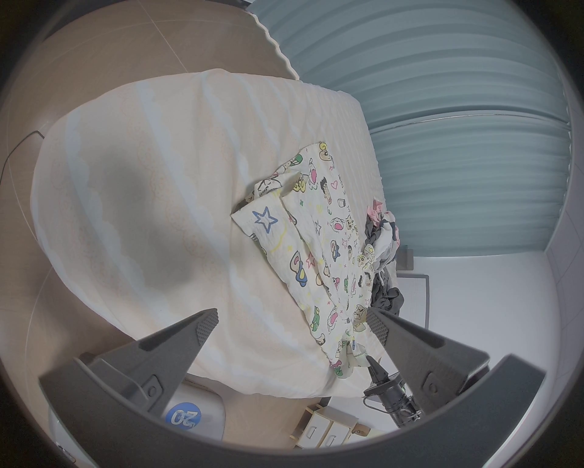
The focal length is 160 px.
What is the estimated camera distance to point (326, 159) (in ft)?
1.08

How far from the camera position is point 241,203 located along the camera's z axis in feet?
0.56

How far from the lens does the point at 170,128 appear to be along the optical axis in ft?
0.35

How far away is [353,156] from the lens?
0.57 metres

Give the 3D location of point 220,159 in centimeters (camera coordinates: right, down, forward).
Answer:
(-7.7, -8.0, 15.1)

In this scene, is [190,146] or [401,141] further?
[401,141]

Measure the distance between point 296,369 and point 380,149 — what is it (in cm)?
158.5

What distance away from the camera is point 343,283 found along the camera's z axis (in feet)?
1.24

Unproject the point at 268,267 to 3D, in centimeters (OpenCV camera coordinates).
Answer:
(-2.9, 4.3, 19.3)

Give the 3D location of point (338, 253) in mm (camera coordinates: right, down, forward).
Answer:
(113, 47, 367)

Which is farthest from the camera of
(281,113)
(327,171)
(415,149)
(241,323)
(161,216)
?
(415,149)

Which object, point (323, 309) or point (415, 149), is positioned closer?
point (323, 309)

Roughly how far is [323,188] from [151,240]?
1.028 ft

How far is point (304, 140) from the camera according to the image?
284 mm

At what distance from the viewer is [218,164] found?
0.15 m

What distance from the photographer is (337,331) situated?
1.105 ft

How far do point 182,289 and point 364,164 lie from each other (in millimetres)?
832

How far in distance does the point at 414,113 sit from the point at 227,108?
1.47 metres

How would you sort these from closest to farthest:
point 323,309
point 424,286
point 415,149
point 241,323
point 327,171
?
point 241,323, point 323,309, point 327,171, point 415,149, point 424,286

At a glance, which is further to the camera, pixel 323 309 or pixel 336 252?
pixel 336 252

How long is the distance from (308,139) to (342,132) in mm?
296

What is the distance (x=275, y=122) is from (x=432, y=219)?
1.90 m

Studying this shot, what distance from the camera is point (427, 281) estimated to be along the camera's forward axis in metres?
1.47
